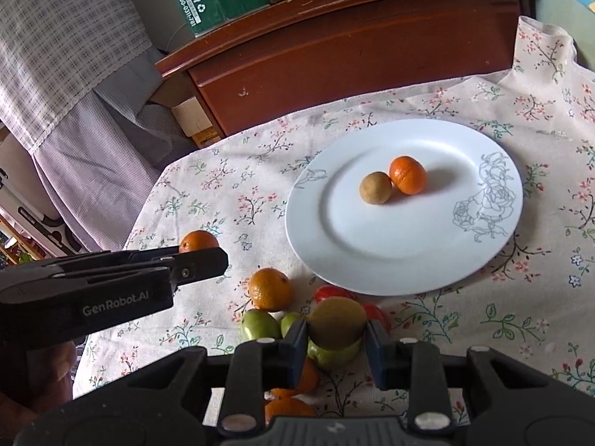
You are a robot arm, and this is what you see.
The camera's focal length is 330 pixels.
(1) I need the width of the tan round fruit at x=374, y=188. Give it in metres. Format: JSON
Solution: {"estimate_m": 0.027}
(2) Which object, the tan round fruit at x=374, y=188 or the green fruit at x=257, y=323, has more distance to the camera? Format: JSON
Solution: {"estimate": "tan round fruit"}
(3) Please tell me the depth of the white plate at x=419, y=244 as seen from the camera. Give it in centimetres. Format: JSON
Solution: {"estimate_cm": 23.9}
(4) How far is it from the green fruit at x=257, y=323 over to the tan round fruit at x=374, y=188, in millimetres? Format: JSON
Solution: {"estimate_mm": 140}
